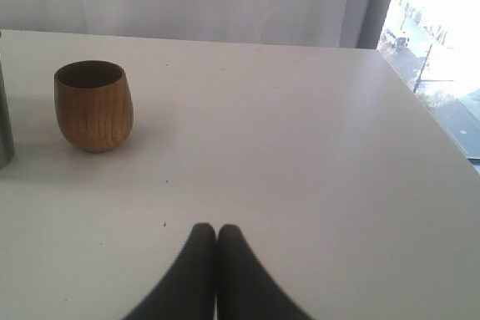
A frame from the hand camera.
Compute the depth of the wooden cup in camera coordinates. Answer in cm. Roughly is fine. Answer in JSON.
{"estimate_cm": 41}
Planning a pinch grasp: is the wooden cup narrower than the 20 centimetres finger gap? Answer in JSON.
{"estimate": true}
